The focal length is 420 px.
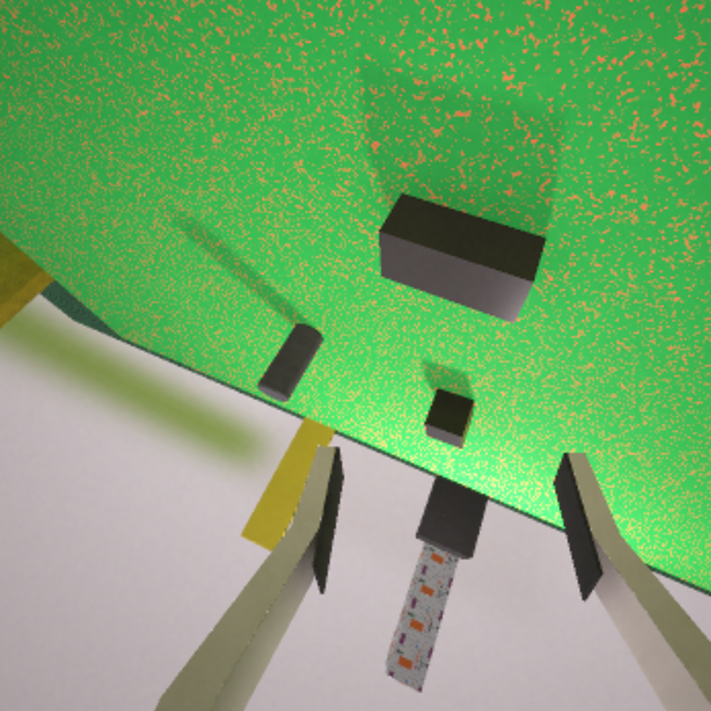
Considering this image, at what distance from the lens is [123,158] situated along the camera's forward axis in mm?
301

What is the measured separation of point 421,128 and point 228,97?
0.102 metres

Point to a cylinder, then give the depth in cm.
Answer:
(291,363), 40.0 cm

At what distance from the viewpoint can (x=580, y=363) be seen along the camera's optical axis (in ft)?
0.859

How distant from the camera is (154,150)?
10.81 inches

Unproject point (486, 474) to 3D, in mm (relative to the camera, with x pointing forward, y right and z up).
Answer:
(593, 187, -158)

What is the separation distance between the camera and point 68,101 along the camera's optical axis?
0.271 metres

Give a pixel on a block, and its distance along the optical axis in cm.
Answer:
(459, 257), 18.4 cm

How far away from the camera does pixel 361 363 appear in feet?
1.442

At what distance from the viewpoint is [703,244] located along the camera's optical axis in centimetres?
14.7

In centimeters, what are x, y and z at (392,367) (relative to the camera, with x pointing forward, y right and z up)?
(41.3, 4.1, -1.0)

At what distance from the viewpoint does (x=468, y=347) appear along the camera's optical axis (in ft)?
1.021

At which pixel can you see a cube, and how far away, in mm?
[449,419], 389 mm

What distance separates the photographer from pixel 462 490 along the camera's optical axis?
149.7cm

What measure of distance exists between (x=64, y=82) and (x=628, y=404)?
0.411 meters
